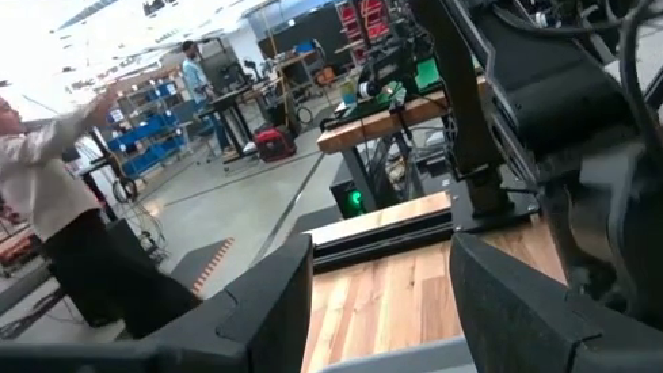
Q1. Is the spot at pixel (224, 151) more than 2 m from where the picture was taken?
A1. Yes.

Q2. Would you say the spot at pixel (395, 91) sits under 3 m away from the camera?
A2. Yes.

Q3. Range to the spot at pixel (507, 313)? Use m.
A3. 0.08 m.

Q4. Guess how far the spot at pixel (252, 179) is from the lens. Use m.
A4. 5.14 m.

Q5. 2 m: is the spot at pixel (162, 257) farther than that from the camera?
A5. Yes.

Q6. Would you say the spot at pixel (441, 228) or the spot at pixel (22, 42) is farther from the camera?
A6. The spot at pixel (22, 42).

